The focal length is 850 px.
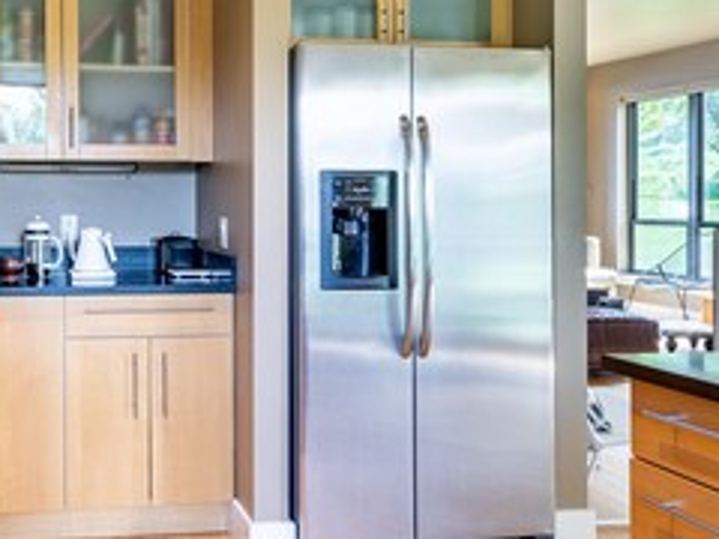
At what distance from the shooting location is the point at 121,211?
339 centimetres

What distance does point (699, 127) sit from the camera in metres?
8.61

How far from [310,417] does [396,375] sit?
0.32 m

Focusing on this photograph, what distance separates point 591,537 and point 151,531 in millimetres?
1536

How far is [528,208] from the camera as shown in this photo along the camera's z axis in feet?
10.3

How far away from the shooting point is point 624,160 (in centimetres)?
934

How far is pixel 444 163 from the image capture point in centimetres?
299

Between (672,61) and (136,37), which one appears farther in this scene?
(672,61)

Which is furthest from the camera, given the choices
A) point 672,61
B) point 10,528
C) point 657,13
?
point 672,61

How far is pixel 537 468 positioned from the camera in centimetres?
322

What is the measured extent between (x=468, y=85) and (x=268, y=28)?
2.31 feet

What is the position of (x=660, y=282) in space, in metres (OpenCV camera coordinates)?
(2.55, 0.07, 8.70)

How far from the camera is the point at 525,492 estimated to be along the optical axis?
10.5 ft

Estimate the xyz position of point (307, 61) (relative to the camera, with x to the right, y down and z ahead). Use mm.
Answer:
(-176, -675, 2768)

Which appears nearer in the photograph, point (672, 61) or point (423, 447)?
point (423, 447)

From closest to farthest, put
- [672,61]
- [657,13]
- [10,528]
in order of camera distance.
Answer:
[10,528] < [657,13] < [672,61]

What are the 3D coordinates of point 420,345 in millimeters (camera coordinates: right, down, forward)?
(171, 242, 2985)

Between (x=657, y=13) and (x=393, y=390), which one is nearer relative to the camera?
(x=393, y=390)

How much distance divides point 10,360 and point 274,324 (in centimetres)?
90

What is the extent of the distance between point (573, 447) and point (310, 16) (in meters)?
1.78

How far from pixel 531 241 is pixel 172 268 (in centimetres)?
124

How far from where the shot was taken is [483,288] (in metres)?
3.10

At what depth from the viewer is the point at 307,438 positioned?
2872 mm
